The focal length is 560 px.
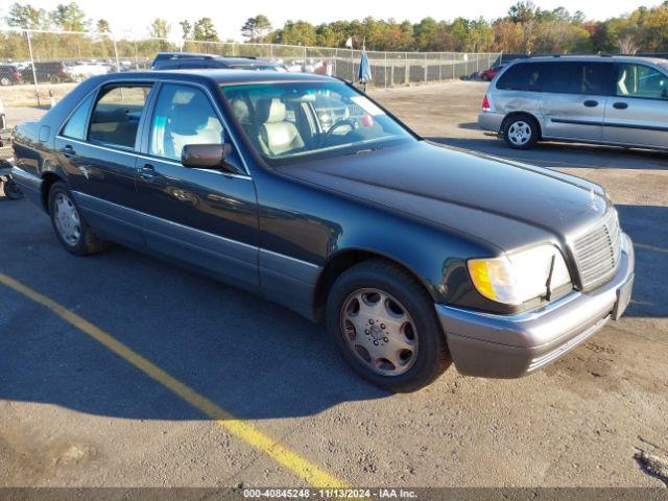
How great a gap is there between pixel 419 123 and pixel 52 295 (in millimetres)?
12855

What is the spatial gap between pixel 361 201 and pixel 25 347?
2441mm

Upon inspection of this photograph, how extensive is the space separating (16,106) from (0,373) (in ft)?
60.7

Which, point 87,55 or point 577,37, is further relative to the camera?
point 577,37

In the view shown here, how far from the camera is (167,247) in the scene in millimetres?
4125

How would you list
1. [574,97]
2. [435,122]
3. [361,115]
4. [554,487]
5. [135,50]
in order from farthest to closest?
[135,50] → [435,122] → [574,97] → [361,115] → [554,487]

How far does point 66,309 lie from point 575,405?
11.6ft

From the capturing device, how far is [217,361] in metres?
3.45

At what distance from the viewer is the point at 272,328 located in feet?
12.7

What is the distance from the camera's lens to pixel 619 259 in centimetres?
321

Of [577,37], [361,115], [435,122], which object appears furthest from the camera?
[577,37]

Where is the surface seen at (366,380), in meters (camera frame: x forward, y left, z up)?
(3.21, -0.19, -0.75)

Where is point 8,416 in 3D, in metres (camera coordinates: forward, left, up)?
(2.97, 1.73, -0.89)

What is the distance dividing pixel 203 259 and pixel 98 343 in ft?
2.86

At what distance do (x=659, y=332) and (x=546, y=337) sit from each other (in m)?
1.63

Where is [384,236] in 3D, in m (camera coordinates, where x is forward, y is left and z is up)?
(2.83, -0.26, 0.07)

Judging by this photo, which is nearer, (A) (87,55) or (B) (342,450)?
(B) (342,450)

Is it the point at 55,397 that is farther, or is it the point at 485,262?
the point at 55,397

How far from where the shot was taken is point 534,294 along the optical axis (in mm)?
2646

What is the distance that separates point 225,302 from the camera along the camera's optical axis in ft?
14.0

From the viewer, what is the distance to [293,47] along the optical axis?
28.0 m

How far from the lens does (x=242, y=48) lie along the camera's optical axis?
2628 cm

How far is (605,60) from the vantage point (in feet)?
32.7
